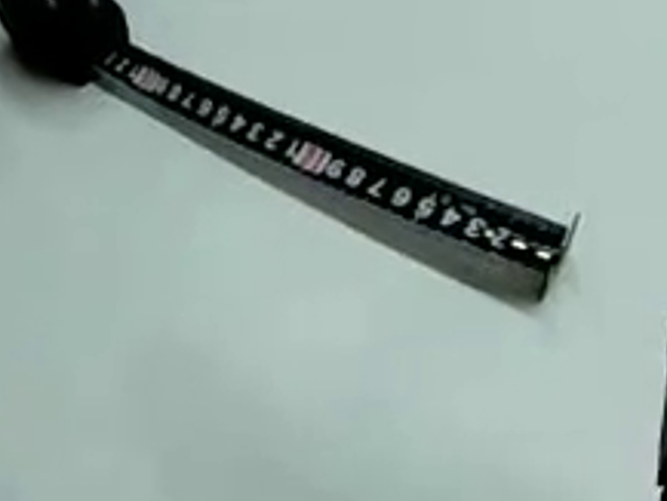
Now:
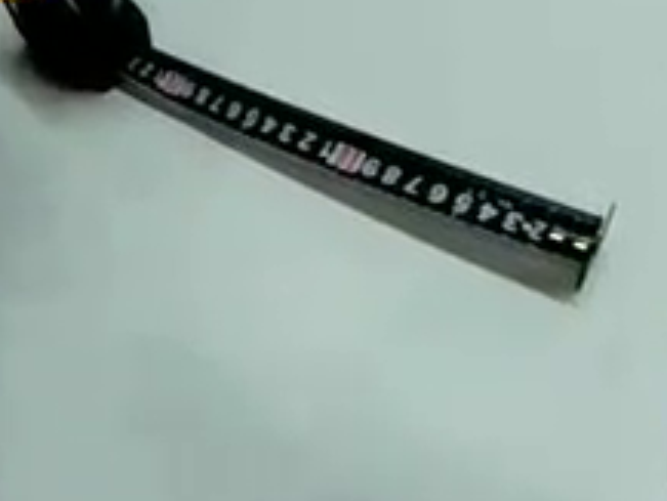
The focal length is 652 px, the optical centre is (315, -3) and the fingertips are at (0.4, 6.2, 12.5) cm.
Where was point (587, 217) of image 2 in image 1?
[551, 226]
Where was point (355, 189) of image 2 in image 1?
[318, 189]
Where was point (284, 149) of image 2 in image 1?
[251, 147]
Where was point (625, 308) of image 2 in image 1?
[591, 318]
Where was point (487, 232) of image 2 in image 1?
[448, 237]
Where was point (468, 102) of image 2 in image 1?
[440, 106]
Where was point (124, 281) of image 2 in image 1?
[92, 274]
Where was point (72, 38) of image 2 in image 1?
[51, 32]
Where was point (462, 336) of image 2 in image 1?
[420, 341]
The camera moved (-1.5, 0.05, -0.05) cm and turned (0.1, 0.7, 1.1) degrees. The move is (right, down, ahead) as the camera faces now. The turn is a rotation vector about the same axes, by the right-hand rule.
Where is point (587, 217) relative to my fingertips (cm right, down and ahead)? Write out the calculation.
Match in image 1: (551, 226)
Lens distortion: too large to triangulate
Estimated depth: about 20.4 cm
Right of the camera: about 9.5 cm
Down from the camera: about 7.7 cm
From the fingertips = (right, down, depth) - fingertips = (9.5, 7.7, 20.4) - (0.4, 6.2, 12.5) = (9.1, 1.5, 7.9) cm
Would the fingertips close on that exact spot? no
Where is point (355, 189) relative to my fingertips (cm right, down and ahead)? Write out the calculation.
Match in image 1: (318, 189)
Lens distortion: small
With the camera's turn undone = (318, 189) rotated by (-0.1, -0.7, -1.1) degrees = (314, 190)
Disparity in x = 314 - 355 = -41 px
Pixels from centre = 314 - 315 = -1 px
Depth = (focal length * move right - pixels from centre * move ahead) / disparity = (652 * (-1.5) - (-1) * (-0.05)) / (-41) = (-978 - 0.05) / (-41) = -978.05 / (-41) = 23.9 cm
Right of the camera: about 1.5 cm
Down from the camera: about 7.3 cm
From the fingertips = (right, down, depth) - fingertips = (1.5, 7.3, 23.9) - (0.4, 6.2, 12.5) = (1.1, 1.1, 11.4) cm
Would the fingertips close on that exact spot? no
